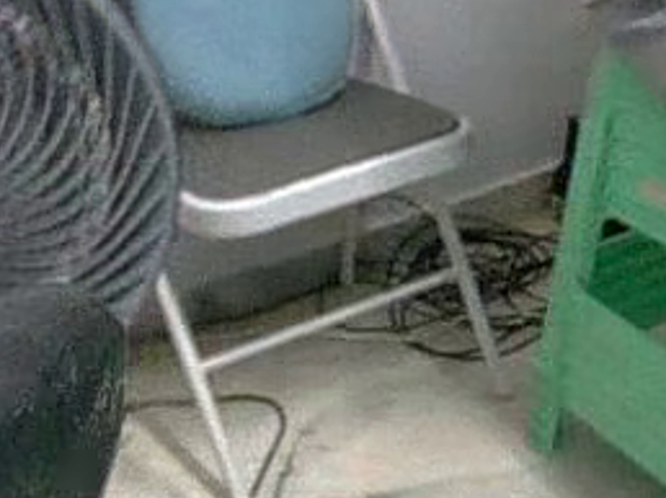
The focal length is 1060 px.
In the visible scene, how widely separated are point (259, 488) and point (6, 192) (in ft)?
2.547

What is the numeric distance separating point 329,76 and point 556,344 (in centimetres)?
44.0

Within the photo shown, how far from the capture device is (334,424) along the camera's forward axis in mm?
1331

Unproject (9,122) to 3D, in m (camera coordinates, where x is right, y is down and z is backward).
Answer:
(-0.159, -0.062, -0.528)

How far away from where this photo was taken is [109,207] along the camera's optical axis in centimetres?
56.1

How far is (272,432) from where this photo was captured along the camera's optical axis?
52.04 inches

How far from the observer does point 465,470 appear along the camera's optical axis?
1.247 meters

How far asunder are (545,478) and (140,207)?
0.811 metres

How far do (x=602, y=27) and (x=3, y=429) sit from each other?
3.180 ft

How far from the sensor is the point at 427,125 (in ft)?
4.085

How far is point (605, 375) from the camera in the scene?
3.837 feet

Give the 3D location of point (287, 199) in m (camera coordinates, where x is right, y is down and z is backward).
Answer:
(-0.047, -0.051, -1.126)

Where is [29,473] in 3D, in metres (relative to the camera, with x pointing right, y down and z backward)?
(-0.022, 0.016, -0.076)

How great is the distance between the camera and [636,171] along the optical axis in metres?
1.065

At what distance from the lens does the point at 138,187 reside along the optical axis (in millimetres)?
563

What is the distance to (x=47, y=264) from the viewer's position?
55.1 cm
